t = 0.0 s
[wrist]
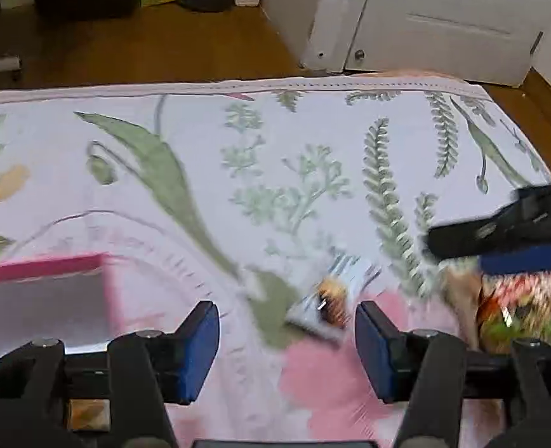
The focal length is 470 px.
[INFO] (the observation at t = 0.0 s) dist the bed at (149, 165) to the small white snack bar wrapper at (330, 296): 0.22m.
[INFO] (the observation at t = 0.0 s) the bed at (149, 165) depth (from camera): 0.45m.
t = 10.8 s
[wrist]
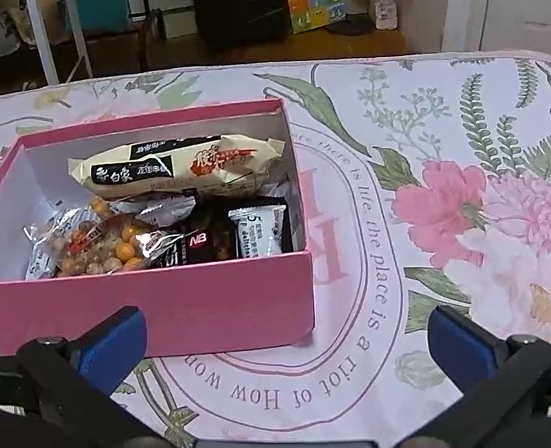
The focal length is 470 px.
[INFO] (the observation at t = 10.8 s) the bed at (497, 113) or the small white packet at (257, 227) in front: The small white packet.
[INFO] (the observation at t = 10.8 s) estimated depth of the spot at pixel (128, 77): 0.75m.
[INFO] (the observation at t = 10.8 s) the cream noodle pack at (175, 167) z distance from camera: 0.36m.
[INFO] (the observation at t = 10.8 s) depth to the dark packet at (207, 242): 0.40m.
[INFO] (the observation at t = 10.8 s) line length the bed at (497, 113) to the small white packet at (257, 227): 0.43m.
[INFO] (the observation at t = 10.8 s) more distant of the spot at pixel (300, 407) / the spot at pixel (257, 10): The spot at pixel (257, 10).
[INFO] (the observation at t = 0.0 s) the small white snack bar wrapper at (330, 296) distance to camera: 0.34m.
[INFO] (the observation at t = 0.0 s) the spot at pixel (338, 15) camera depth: 1.34m.
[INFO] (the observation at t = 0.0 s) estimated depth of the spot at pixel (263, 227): 0.42m.
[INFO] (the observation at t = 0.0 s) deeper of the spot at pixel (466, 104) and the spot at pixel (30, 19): The spot at pixel (30, 19).
